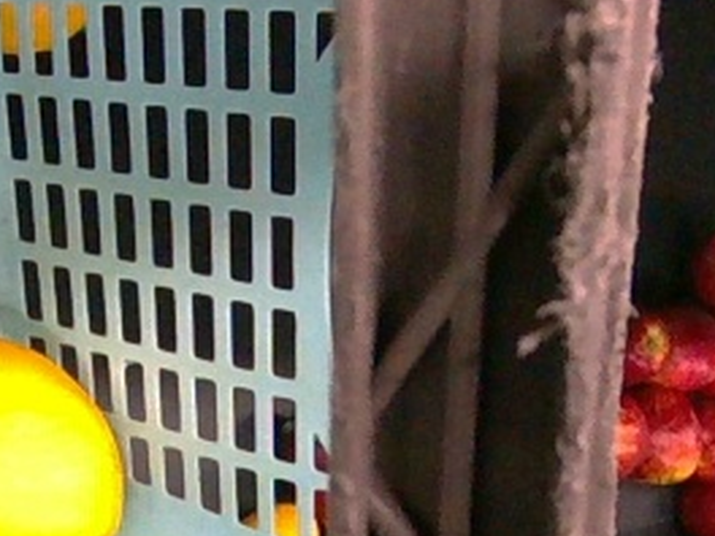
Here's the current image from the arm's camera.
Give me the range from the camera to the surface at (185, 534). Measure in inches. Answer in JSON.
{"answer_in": 12.6}
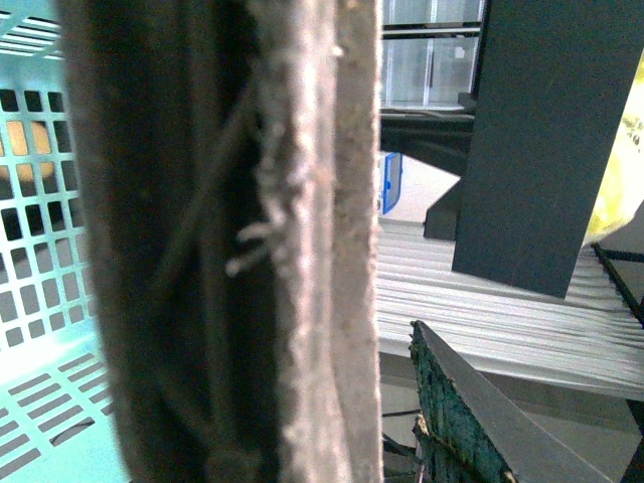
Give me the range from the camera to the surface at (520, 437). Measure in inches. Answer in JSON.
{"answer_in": 2.5}
